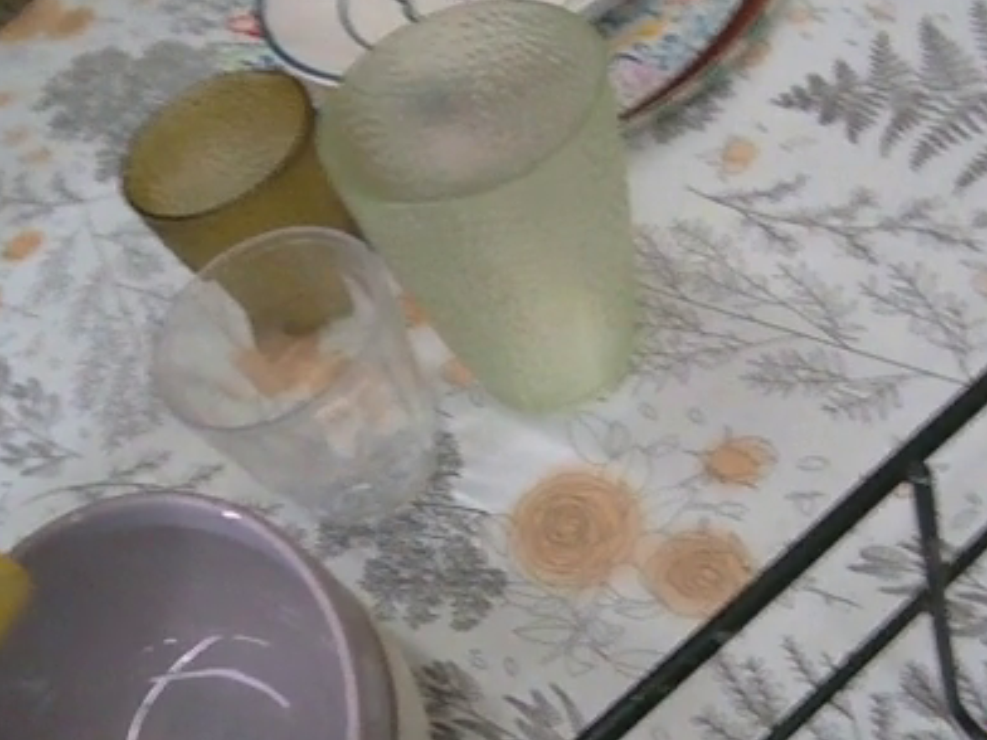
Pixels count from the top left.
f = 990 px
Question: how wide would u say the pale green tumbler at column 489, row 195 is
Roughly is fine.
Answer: 71 mm.

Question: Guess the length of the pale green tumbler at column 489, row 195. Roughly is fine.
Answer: 126 mm.

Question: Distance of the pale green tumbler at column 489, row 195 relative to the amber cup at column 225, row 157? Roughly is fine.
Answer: 143 mm.

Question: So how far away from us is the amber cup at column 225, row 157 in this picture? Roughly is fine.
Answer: 338 mm.

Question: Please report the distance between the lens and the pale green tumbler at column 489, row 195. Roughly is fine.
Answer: 233 mm.

